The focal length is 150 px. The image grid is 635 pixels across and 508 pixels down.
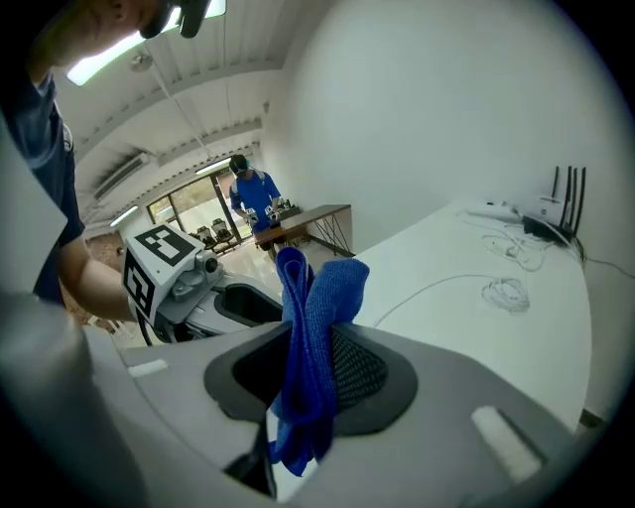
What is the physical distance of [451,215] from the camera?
500 millimetres

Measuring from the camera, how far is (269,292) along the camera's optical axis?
7.19 inches

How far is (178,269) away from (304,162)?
2.106 m

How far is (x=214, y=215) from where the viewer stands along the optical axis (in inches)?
168.37

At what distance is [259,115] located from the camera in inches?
94.84

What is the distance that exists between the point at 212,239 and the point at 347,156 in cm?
481.6

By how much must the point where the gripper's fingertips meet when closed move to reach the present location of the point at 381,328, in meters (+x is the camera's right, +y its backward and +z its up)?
(0.120, -0.125, -0.084)

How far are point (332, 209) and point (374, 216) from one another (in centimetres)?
42.7

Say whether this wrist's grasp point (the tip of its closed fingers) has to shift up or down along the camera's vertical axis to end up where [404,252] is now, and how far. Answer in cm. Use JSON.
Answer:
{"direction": "up", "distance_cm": 4.6}

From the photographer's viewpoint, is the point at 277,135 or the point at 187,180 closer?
the point at 277,135

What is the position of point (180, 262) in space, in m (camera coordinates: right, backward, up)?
(-0.137, -0.121, -0.012)

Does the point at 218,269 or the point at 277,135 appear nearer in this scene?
the point at 218,269

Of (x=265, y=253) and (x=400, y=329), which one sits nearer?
(x=400, y=329)

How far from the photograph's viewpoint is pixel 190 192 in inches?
146.64

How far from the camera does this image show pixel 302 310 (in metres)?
0.100

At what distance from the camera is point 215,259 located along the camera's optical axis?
0.157m

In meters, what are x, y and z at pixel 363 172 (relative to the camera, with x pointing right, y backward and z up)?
(0.381, -1.098, 0.629)

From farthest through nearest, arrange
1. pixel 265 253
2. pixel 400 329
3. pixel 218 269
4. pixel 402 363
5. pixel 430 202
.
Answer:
pixel 265 253 → pixel 430 202 → pixel 400 329 → pixel 218 269 → pixel 402 363

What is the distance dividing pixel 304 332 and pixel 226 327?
0.254 feet

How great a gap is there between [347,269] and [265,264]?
2.666 metres

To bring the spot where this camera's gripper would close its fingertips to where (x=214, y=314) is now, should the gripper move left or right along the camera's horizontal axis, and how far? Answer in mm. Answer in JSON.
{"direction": "left", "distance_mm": 92}

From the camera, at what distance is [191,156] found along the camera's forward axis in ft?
8.920

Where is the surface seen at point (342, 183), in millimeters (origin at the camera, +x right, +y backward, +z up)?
(260, -1385, 659)

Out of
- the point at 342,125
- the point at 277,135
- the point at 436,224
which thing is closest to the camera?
the point at 436,224

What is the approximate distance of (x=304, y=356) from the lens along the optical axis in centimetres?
8.7

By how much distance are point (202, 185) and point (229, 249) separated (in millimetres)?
2249

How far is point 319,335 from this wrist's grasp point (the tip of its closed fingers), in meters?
0.018
